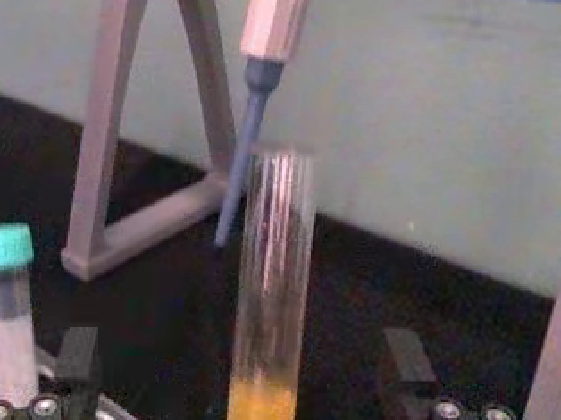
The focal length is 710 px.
How far into the scene is point 424,238, counting from the camera? Roughly is fine.

about 0.51 meters

What's the camera's distance to point 251,281? Roughly is fine.

about 0.18 meters

How far away does point 220,344 sit from the point where this was shot? Roughly is fine.

about 0.40 meters

